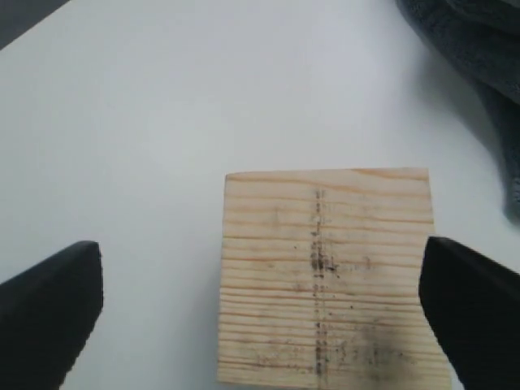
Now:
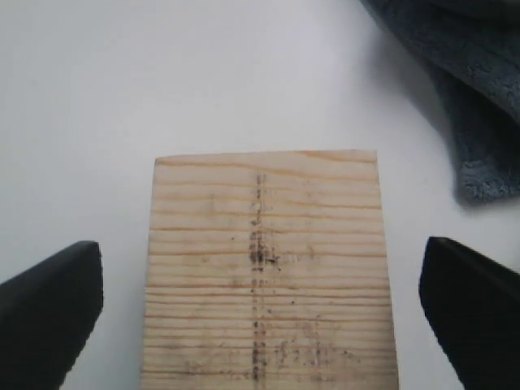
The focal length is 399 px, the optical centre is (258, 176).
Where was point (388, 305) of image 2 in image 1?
hidden
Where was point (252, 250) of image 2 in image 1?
[313, 258]
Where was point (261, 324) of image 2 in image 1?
[323, 325]
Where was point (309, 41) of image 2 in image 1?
[359, 62]
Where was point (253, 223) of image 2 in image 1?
[313, 233]
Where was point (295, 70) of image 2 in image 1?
[345, 89]
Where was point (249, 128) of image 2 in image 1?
[301, 145]
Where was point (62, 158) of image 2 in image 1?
[133, 171]
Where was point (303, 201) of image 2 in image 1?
[359, 214]
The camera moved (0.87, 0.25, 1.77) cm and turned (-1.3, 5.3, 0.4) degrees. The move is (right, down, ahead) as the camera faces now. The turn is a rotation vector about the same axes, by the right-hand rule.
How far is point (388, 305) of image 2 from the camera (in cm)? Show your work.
Same point in image 1: hidden, so can't triangulate
Depth ≈ 12.6 cm
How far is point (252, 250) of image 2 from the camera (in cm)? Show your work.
Same point in image 1: (313, 258)
Lens distortion: small
Without the rotation = (313, 258) rotated by (1.3, -5.3, -0.4) degrees = (276, 248)
Parallax in x = 276 - 252 = 24 px
Pixels from centre = 276 - 258 = 18 px
Depth = (focal length · move right - pixels from centre · move ahead) / parallax = (399 · 0.87 - 18 · 1.77) / 24 = (347.13 - 31.86) / 24 = 315.27 / 24 = 13.1 cm
